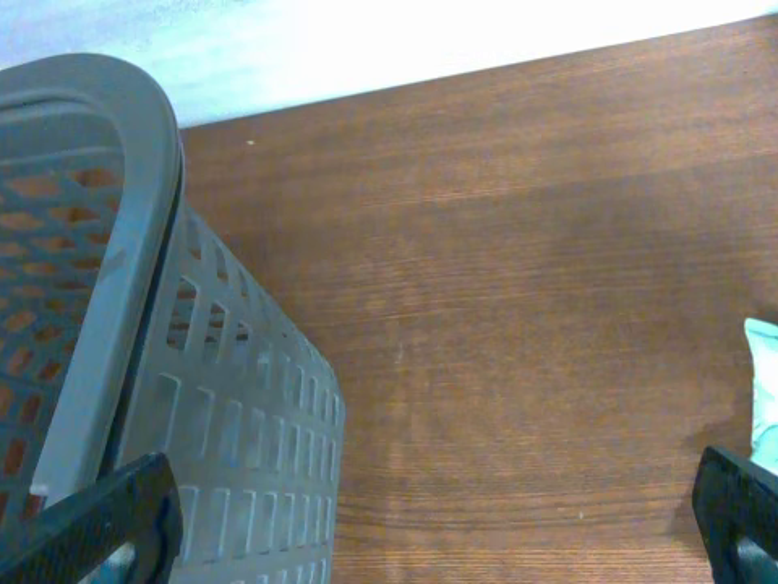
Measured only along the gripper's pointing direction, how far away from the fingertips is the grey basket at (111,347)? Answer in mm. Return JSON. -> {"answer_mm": 47}
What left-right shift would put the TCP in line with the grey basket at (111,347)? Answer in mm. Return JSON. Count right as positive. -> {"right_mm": -86}
